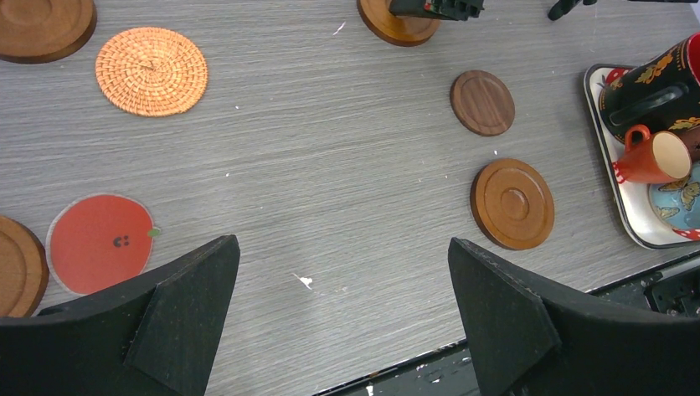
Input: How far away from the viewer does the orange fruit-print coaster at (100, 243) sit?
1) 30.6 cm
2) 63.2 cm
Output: 1) 30.6 cm
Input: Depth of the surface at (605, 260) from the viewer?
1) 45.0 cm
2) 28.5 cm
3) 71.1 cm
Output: 1) 45.0 cm
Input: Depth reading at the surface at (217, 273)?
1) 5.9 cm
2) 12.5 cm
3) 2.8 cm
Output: 2) 12.5 cm
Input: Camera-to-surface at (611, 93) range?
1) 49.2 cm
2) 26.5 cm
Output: 1) 49.2 cm
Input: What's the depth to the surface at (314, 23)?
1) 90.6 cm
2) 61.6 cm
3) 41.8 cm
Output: 3) 41.8 cm
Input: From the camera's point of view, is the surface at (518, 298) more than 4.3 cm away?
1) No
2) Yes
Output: 2) Yes
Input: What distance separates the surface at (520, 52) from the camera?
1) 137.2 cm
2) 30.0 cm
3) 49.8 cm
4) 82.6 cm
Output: 3) 49.8 cm
